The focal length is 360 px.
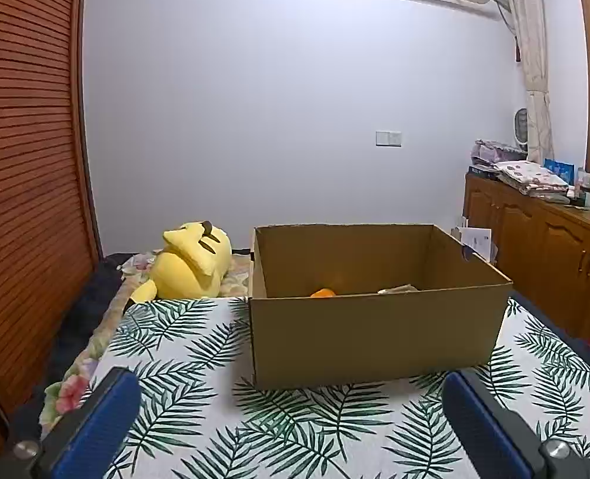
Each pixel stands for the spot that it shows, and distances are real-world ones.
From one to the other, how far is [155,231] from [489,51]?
2.577m

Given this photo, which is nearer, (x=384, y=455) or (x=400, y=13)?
(x=384, y=455)

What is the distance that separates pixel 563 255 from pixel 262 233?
155.5 centimetres

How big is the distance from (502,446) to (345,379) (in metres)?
0.344

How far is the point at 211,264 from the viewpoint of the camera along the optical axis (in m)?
1.086

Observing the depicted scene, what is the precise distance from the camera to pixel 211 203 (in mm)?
2180

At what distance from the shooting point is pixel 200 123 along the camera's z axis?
201.2 cm

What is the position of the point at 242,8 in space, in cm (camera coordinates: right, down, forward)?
(-30.3, -137.3, 180.8)

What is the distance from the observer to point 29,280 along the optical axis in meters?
0.747

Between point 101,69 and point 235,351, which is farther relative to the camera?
point 101,69

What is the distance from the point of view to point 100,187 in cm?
205.1

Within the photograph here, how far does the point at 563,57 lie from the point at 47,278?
2723 mm

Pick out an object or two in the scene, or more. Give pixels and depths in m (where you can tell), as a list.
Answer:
- table [308, 465]: 0.288 m
- open brown cardboard box [372, 330]: 0.367 m
- yellow plush toy [193, 263]: 1.034 m
- pale packet [399, 290]
- orange snack [324, 293]

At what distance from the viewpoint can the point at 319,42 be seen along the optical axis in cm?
192.7

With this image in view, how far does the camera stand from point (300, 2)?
5.999 ft

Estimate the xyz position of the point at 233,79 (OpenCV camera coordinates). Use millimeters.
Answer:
(-356, -943, 1949)

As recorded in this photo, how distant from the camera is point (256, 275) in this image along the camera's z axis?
434 mm

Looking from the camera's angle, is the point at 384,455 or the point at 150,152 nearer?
the point at 384,455
